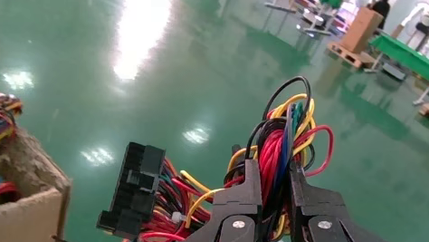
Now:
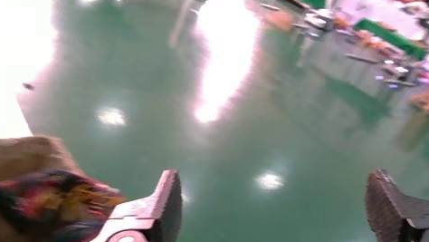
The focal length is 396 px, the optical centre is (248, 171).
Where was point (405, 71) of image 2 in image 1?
[321, 19]
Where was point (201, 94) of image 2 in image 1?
[117, 45]
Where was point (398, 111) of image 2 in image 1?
[317, 60]
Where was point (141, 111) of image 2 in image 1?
[52, 63]
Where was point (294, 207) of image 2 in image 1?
[217, 152]
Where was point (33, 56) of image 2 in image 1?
out of view
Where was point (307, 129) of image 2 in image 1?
[227, 78]
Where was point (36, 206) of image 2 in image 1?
out of view
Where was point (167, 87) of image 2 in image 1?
[78, 38]
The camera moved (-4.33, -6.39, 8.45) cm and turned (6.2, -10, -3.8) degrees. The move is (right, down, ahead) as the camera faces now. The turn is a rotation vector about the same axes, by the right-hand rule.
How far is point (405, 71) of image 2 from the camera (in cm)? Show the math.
Match in image 1: (321, 19)
Lens distortion: small
Without the rotation = (321, 19) rotated by (-6.2, 10, 3.8) degrees = (401, 68)
Disparity in x = 401 - 405 = -4 px, too small to triangulate
Depth by eye ~ 693.5 cm
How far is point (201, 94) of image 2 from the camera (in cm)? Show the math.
Match in image 1: (117, 45)
Lens distortion: small
Without the rotation = (117, 45) rotated by (-6.2, 10, 3.8) degrees = (199, 89)
Disparity in y = 89 - 94 = -5 px, too small to triangulate
Depth by eye ~ 320.0 cm
